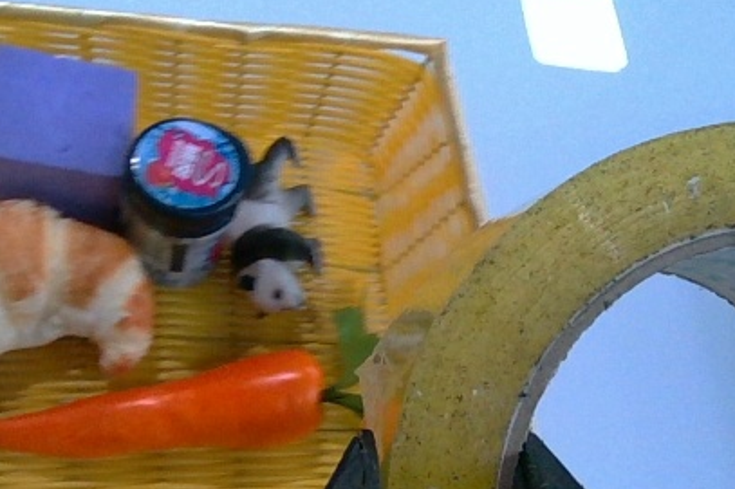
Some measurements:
Prompt: Can I get the width of the jar? Measure in inches. Format: JSON
Response: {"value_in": 1.8}

